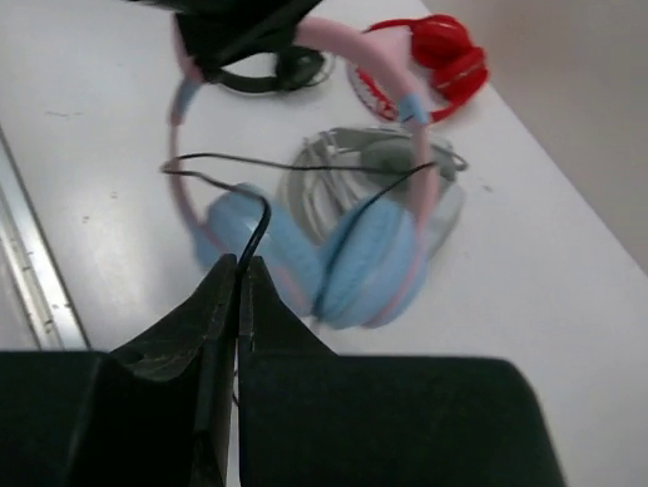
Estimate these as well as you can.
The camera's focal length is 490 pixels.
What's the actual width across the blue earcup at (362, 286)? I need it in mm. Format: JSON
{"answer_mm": 54}

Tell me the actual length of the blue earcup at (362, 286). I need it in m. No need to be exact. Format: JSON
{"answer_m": 0.09}

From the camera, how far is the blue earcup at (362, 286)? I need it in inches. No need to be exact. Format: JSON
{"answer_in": 12}

